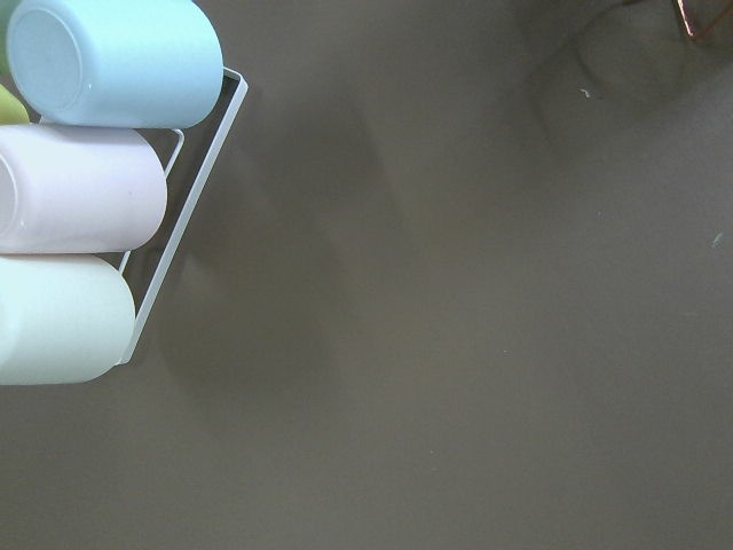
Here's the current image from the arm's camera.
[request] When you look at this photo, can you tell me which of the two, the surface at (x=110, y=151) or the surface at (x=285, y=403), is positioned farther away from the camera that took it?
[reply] the surface at (x=285, y=403)
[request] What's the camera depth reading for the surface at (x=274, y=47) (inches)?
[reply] 15.7 inches
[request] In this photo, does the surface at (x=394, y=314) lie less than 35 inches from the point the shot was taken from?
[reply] yes
